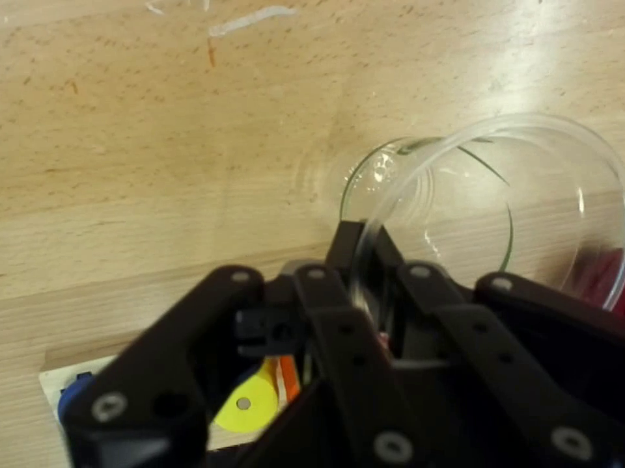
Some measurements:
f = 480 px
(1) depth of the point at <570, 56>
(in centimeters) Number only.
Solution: 27.1
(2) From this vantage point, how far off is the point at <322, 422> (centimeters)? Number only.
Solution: 8.1
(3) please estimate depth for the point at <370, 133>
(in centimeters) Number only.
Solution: 26.3
